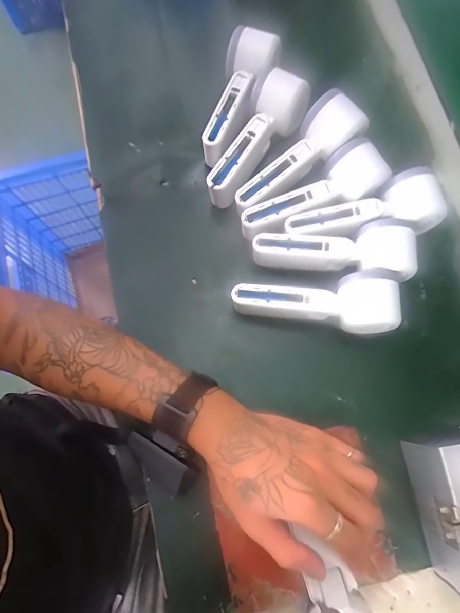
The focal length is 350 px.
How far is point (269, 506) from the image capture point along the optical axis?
0.813ft

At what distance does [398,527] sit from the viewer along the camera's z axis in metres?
0.323

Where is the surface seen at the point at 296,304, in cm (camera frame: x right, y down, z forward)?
(6.6, -0.1, 35.2)

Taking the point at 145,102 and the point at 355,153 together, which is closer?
the point at 355,153

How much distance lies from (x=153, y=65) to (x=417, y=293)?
1.334ft

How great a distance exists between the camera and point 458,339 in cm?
36.7

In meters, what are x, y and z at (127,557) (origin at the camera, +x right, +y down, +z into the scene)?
(-0.130, 0.318, 0.420)

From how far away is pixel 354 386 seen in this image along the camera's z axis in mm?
361

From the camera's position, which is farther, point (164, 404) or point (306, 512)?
point (164, 404)

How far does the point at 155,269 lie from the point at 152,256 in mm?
18

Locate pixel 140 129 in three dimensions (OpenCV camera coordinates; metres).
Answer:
(-0.108, -0.211, 0.448)

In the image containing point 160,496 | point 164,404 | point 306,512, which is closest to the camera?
point 306,512

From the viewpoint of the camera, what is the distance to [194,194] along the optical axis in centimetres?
43.4

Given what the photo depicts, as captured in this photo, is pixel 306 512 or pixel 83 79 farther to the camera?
pixel 83 79

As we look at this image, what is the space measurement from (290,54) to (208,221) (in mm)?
510

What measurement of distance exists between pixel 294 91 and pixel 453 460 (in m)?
0.398

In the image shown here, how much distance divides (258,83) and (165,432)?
375mm

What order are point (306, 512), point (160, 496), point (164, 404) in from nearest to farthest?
point (306, 512) → point (164, 404) → point (160, 496)

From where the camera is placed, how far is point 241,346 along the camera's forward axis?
383 millimetres

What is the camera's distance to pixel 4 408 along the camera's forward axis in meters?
0.425

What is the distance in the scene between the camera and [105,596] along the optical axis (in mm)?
396

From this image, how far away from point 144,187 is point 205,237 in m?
0.094

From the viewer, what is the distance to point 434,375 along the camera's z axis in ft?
1.181
